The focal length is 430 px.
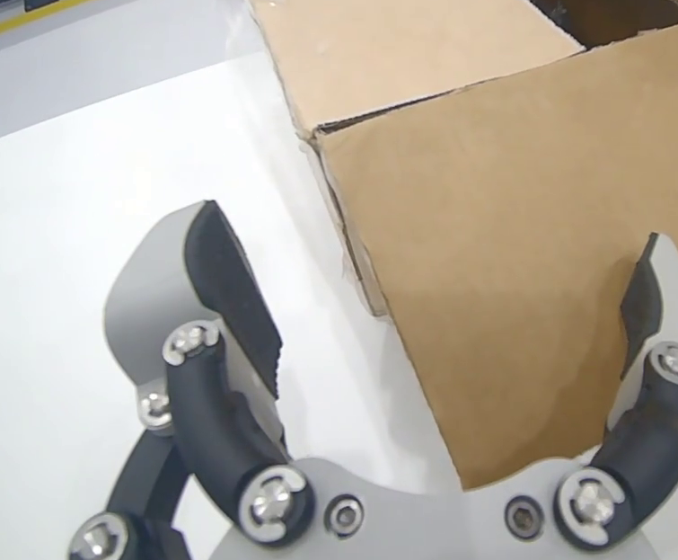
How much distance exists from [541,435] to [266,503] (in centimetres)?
7.7

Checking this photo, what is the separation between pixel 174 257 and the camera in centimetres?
9.5

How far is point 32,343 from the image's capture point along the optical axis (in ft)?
1.08

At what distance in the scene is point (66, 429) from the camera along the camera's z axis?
0.30m

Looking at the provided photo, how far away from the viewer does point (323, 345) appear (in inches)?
11.33

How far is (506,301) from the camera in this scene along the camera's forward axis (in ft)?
0.39

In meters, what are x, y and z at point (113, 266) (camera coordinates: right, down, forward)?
(-0.161, -0.011, 0.346)

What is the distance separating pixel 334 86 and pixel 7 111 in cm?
175.5

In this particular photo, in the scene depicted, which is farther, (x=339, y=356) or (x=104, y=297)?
(x=104, y=297)

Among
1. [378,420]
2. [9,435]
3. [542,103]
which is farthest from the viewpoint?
[9,435]

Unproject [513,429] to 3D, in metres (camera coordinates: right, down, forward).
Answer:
(0.045, 0.039, 0.111)

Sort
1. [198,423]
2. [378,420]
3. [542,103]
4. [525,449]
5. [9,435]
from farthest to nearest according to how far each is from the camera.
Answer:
[9,435], [378,420], [542,103], [525,449], [198,423]

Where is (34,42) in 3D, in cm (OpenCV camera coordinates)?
(-113.0, -87.2, 166.3)

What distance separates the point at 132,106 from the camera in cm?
42.7

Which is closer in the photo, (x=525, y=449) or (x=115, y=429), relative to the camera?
(x=525, y=449)

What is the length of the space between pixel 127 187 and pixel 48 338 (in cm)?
12.6

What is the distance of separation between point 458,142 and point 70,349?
0.30 meters

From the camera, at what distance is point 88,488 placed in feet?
0.92

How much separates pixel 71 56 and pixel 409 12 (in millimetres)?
1838

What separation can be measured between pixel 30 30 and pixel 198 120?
6.100ft

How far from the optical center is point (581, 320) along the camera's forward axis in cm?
11.4

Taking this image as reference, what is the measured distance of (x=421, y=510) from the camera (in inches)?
2.45

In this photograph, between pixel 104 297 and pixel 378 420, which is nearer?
pixel 378 420
